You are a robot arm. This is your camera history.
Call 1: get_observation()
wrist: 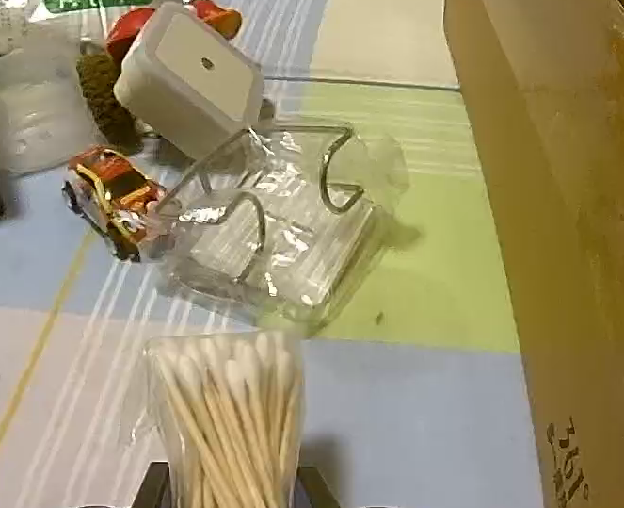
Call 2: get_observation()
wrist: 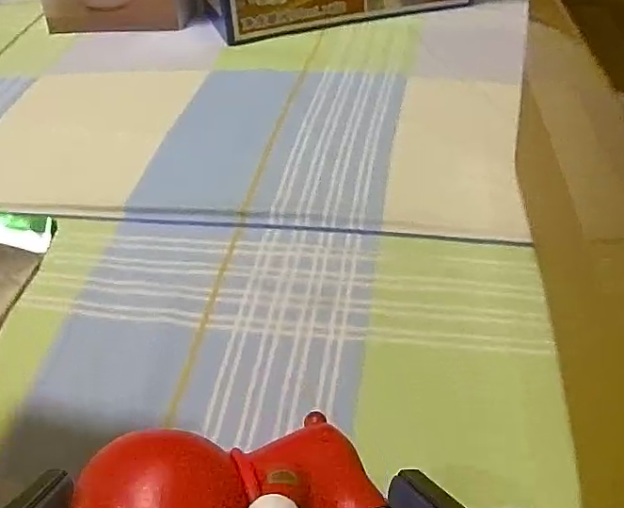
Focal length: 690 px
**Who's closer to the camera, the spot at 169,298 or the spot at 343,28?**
spot at 169,298

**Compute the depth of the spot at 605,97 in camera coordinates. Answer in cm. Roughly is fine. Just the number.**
22

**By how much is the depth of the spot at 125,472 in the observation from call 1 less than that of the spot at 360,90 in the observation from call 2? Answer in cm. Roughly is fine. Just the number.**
28

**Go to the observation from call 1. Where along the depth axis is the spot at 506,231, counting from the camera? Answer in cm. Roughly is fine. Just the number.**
27

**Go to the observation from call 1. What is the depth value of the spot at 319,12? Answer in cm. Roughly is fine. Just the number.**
43

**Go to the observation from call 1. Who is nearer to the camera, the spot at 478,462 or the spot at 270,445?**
spot at 270,445

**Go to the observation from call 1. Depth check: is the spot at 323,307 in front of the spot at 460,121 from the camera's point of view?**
yes

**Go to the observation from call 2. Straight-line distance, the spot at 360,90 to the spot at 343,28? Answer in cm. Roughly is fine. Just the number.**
11

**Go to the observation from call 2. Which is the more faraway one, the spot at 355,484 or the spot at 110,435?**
spot at 110,435

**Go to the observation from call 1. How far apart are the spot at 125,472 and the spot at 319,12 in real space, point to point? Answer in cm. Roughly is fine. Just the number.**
32

